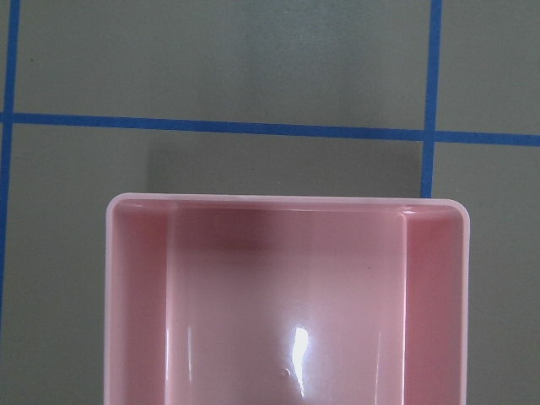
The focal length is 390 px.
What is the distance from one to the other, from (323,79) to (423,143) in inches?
4.32

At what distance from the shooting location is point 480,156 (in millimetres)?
357

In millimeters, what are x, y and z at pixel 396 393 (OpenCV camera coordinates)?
(115, 177, 358)

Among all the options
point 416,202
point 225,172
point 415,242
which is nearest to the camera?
point 416,202

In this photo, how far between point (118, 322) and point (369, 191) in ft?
0.778

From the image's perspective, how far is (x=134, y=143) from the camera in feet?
1.225

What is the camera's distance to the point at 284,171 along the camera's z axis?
14.42 inches

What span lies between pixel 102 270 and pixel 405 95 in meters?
0.330

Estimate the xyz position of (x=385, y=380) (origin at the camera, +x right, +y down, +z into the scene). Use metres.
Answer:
(0.105, 0.165, 0.359)

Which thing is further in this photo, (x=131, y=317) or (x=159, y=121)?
(x=159, y=121)

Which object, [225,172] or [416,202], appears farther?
[225,172]

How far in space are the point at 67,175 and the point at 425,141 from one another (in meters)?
0.341

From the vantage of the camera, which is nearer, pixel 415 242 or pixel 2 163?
pixel 415 242

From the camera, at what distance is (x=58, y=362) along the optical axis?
37.8 cm

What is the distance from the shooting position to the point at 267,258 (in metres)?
0.364

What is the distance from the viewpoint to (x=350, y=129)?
0.363 meters

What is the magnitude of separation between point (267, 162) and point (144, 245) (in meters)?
0.132

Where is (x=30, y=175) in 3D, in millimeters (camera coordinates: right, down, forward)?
(-234, -25, 379)

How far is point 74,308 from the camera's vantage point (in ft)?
1.235

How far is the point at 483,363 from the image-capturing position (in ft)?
1.171

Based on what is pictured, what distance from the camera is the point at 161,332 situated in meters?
0.358

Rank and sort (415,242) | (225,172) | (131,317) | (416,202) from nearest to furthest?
(416,202)
(131,317)
(415,242)
(225,172)

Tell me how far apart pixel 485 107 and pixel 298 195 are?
18.9 cm
